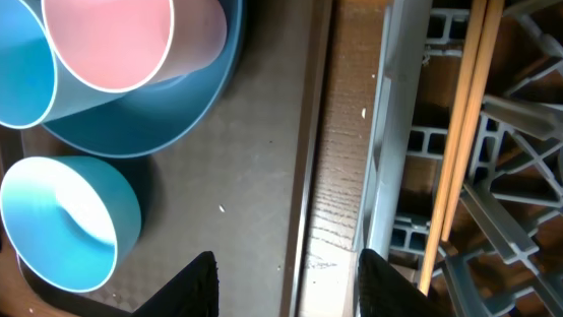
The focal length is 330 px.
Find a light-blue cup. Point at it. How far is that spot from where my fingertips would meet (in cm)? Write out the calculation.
Where the fingertips would meet: at (279, 279), depth ≈ 9.5 cm
Light-blue cup: at (67, 198), depth ≈ 31.4 cm
Ahead = object depth - fingertip depth = 31.4 - 9.5 = 21.9 cm
Right of the fingertips ≈ -20.4 cm
Down from the fingertips ≈ 0.4 cm
Straight-line distance = √(ahead² + right² + down²) = √(21.9² + (-20.4)² + 0.4²) = 29.9 cm
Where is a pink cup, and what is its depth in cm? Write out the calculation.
Location: (113, 52)
Edge pixels: (49, 34), (226, 34)
Apparent span = 226 - 49 = 177 px
Physical span ≈ 9.6 cm
Distance = focal length · physical span / apparent span = 330 · 9.6 / 177 = 17.9 cm
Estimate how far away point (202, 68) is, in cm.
22.0
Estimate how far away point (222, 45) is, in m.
0.218
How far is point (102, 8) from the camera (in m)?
0.183
